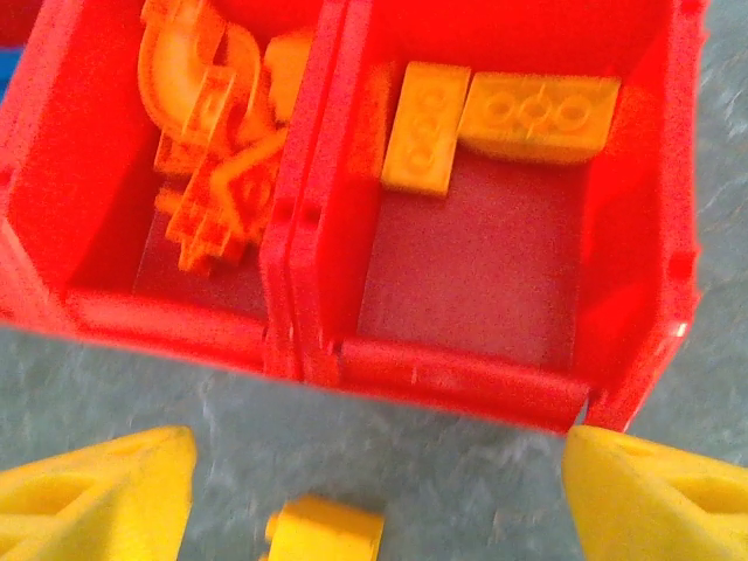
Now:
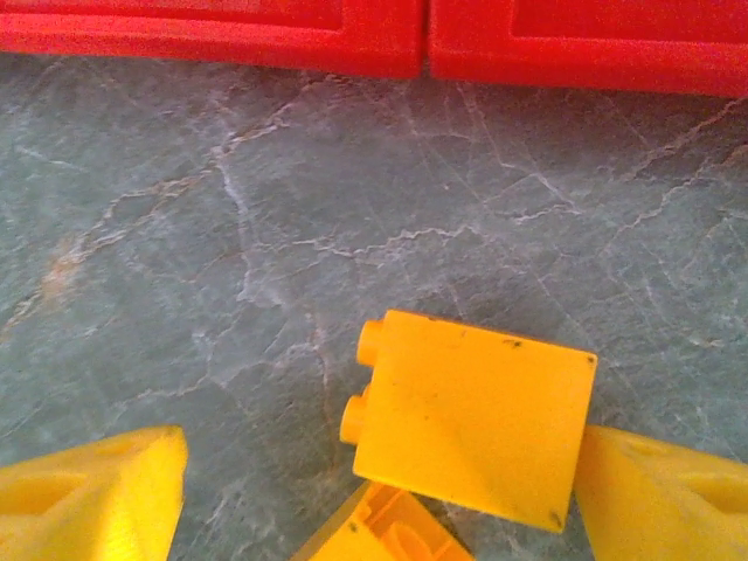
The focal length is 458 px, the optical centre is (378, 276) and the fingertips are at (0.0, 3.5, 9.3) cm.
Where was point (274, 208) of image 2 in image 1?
[230, 428]
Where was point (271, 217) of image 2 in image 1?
[229, 434]
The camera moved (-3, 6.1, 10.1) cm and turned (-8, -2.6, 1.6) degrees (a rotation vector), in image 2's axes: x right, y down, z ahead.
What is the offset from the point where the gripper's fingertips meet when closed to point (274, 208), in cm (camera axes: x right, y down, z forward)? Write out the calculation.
In image 1: (230, 428)
Lens distortion: small
Without the rotation = (230, 428) rotated by (8, 2.6, -1.6) degrees = (261, 362)
Parallax in y = 362 - 208 = 154 px
Pixels from centre = 362 - 276 = 86 px
Depth = (focal length * move down - pixels from centre * move ahead) / parallax = (458 * 6.1 - 86 * 10.1) / 154 = (2793.8 - 868.6) / 154 = 1925.2 / 154 = 12.5 cm
Right of the camera = (x - centre x) * depth / focal length = (274 - 378) * 12.5 / 458 = -2.8 cm
Down from the camera = (y - centre y) * depth / focal length = (208 - 276) * 12.5 / 458 = -1.9 cm
From the fingertips = (right, down, depth) - fingertips = (-2.8, -1.9, 12.5) - (0.0, 3.5, 9.3) = (-2.8, -5.4, 3.2) cm
Between the fingers? no
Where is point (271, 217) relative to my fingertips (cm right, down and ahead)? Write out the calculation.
In image 1: (229, 434)
Lens distortion: small
Without the rotation = (229, 434) rotated by (8, 2.6, -1.6) degrees = (260, 367)
Parallax in y = 367 - 217 = 150 px
Pixels from centre = 367 - 276 = 91 px
Depth = (focal length * move down - pixels from centre * move ahead) / parallax = (458 * 6.1 - 91 * 10.1) / 150 = (2793.8 - 919.1) / 150 = 1874.7 / 150 = 12.5 cm
Right of the camera = (x - centre x) * depth / focal length = (271 - 378) * 12.5 / 458 = -2.9 cm
Down from the camera = (y - centre y) * depth / focal length = (217 - 276) * 12.5 / 458 = -1.6 cm
From the fingertips = (right, down, depth) - fingertips = (-2.9, -1.6, 12.5) - (0.0, 3.5, 9.3) = (-2.9, -5.1, 3.2) cm
Between the fingers? no
